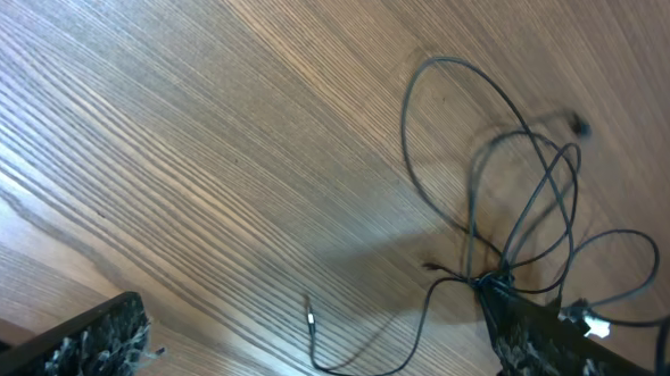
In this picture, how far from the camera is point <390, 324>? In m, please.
Somewhere near 0.442 m.

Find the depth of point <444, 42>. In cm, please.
Depth: 36.0 cm.

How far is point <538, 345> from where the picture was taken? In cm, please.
I'd estimate 8.0 cm.

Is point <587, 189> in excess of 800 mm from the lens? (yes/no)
no

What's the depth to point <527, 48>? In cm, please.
Around 38.8 cm.

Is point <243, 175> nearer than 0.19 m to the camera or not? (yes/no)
no

